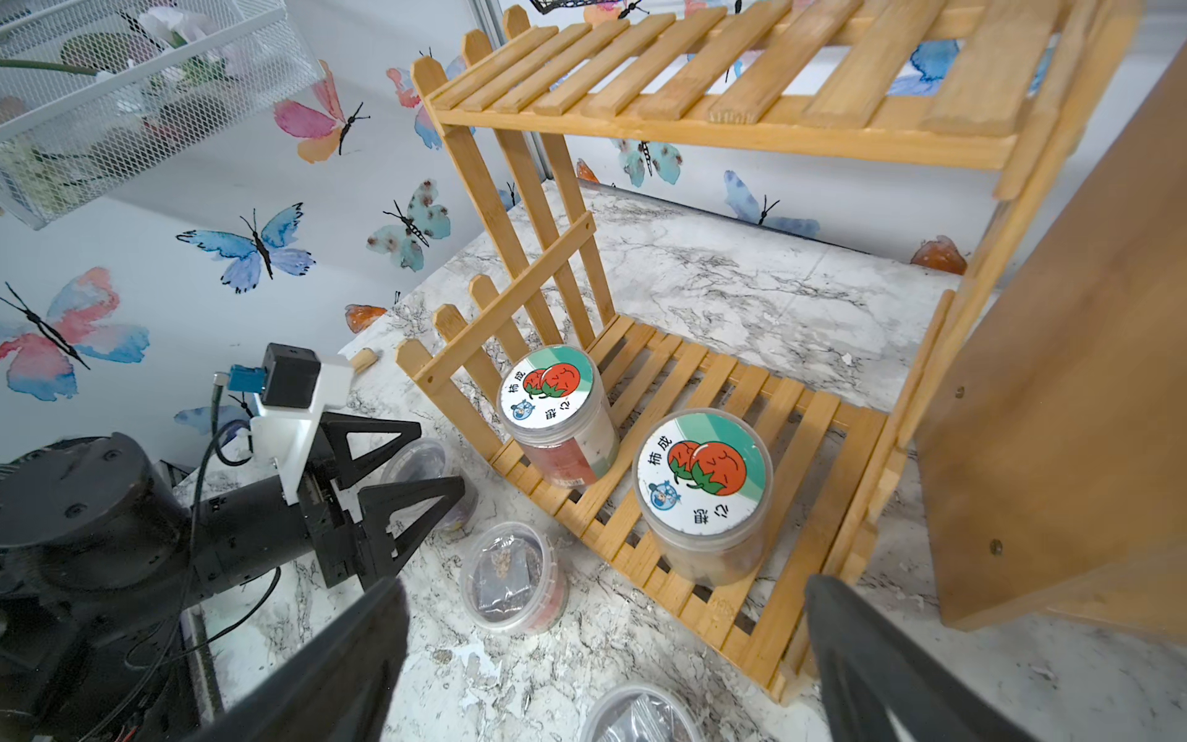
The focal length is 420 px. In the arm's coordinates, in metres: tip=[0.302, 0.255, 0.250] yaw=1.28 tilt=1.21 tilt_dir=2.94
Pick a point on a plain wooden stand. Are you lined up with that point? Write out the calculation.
Plain wooden stand: pixel (983, 127)
Going straight down, the gripper lands at: (678, 702)
Gap right in the image ≈ 0.112 m
Gap up in the image ≈ 0.088 m
Image right, in the arm's axes = (cos(yaw), sin(yaw)) = (cos(1.28), sin(1.28)) = (0.287, 0.958)
Image up, in the arm's axes = (-sin(yaw), cos(yaw)) = (-0.958, 0.287)
Move = gap right · image right + gap up · image up = 0.112 · (0.287, 0.958) + 0.088 · (-0.958, 0.287) = (-0.052, 0.133) m
New position = tip + move = (0.302, 0.255) + (-0.052, 0.133) = (0.250, 0.388) m
Distance to move = √((-0.052)² + 0.133²) = 0.143 m
Lined up (within 0.02 m)? 0.143 ≥ 0.02, so no
